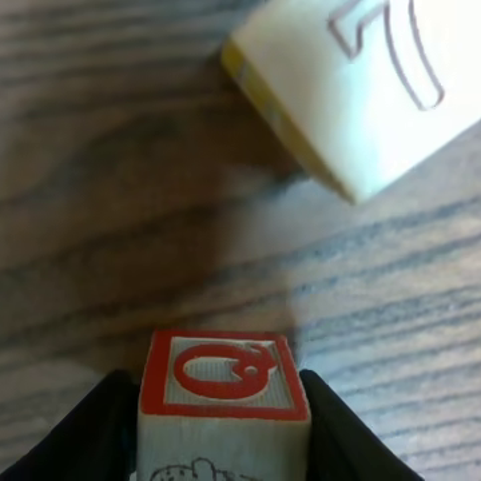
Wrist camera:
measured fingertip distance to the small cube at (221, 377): 1.7 centimeters
